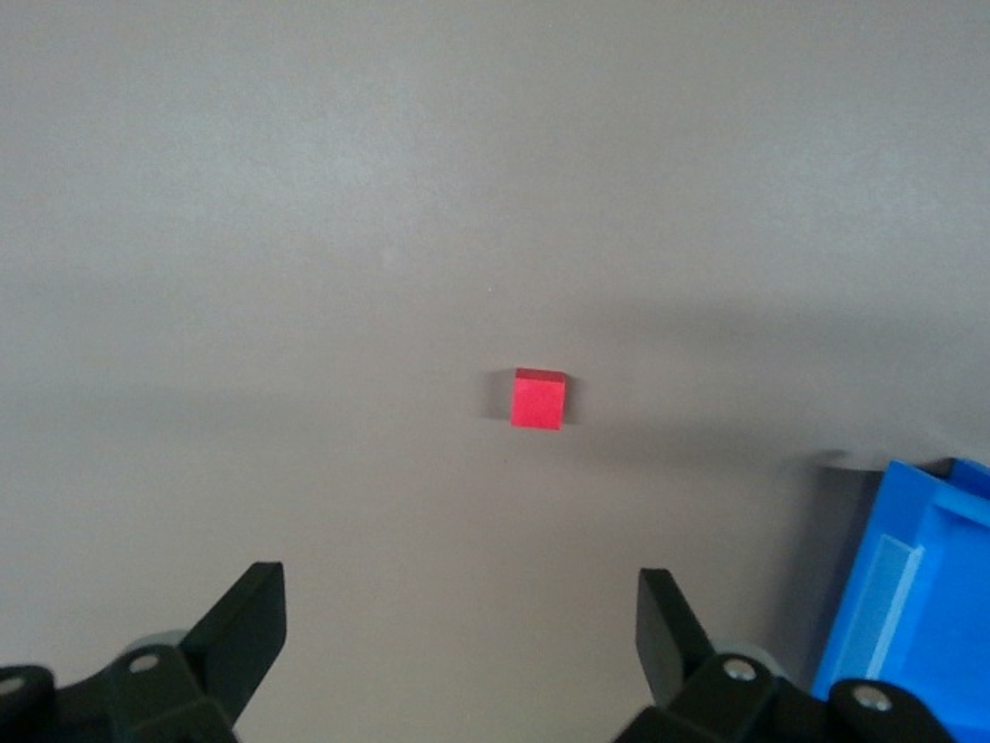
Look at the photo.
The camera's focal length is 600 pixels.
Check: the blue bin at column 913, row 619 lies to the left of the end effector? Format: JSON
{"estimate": false}
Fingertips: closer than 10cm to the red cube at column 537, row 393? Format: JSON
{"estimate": false}
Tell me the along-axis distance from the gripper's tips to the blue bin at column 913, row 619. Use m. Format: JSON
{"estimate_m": 0.218}
